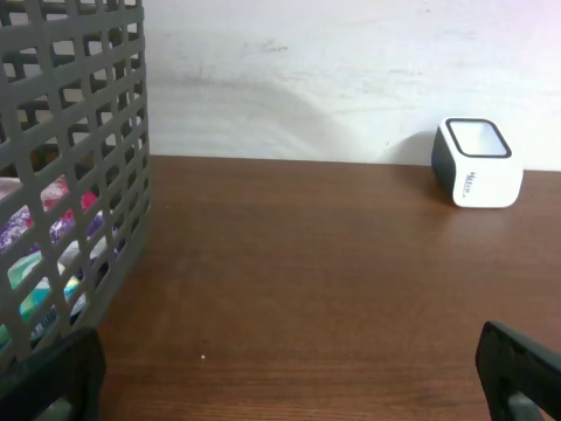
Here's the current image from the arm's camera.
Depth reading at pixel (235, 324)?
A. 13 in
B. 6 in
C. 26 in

A

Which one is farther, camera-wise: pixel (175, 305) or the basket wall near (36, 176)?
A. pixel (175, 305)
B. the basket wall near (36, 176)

A

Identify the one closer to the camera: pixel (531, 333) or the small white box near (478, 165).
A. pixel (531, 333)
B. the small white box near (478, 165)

A

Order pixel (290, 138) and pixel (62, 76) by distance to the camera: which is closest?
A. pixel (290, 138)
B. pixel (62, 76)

B

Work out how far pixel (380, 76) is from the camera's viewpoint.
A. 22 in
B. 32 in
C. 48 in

A

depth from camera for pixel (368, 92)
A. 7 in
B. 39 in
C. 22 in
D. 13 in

C

